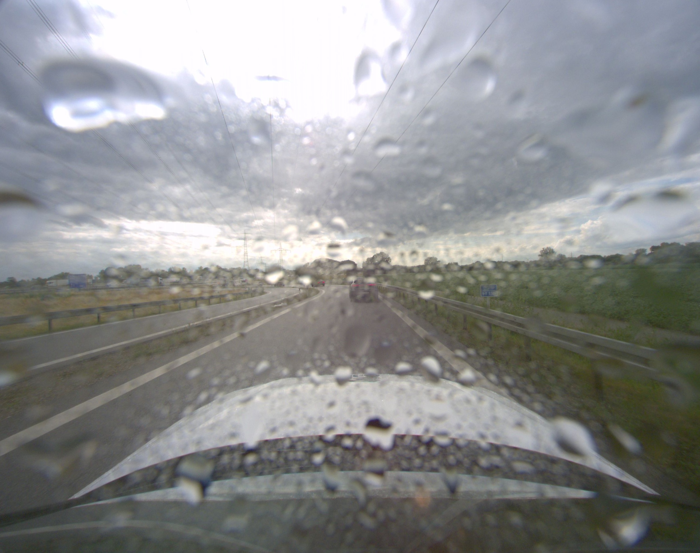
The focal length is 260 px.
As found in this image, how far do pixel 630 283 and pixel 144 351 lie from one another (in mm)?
55138

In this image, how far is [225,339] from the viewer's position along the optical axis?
654 cm

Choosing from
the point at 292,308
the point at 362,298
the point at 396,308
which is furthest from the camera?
the point at 362,298

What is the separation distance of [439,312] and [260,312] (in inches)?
327

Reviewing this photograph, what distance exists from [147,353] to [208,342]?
118cm

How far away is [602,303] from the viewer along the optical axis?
19144 mm

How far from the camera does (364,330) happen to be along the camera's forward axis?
7.34 metres

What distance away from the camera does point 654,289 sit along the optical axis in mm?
30112

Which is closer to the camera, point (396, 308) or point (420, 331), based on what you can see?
point (420, 331)

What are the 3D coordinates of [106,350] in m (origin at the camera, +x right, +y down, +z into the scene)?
(-5.93, 1.78, 6.25)

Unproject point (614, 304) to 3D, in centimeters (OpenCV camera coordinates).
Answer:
(1899, 214, 1917)

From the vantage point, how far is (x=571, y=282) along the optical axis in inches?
1763

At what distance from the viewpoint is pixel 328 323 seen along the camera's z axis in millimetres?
8523

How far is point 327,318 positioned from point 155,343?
5.05 meters

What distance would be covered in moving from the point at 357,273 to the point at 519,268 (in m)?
9.47

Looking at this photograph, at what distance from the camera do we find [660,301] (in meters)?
19.7

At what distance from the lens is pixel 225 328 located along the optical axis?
847cm

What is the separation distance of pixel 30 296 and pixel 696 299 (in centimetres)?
10769

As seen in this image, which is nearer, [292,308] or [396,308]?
[396,308]

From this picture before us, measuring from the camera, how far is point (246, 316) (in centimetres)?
1145

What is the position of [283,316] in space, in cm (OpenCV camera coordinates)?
(-277, 162, 1021)

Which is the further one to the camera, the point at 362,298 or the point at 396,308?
the point at 362,298

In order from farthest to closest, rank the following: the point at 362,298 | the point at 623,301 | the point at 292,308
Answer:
the point at 623,301
the point at 362,298
the point at 292,308
